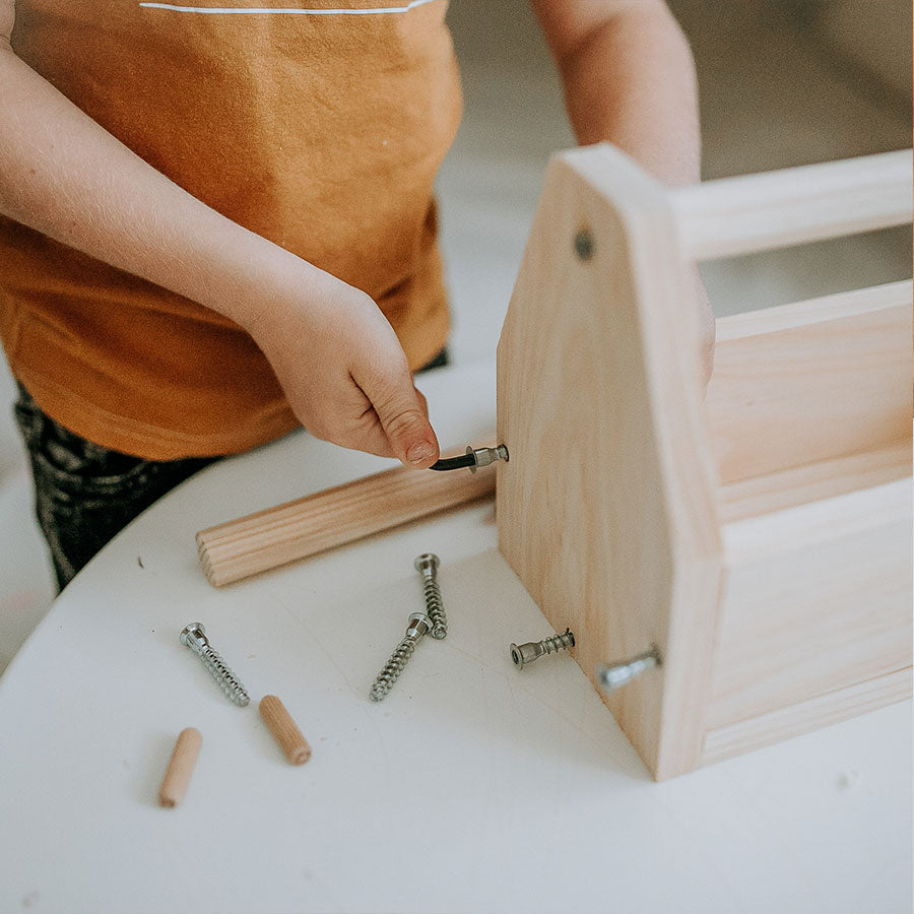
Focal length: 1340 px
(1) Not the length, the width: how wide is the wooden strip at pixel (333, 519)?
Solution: 0.8 inches
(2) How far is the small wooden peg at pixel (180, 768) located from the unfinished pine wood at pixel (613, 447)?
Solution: 6.9 inches
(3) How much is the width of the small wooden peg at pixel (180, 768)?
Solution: 0.3 inches
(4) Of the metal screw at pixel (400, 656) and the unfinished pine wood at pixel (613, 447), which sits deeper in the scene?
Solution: the metal screw
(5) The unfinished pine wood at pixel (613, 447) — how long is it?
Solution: 7.5 inches
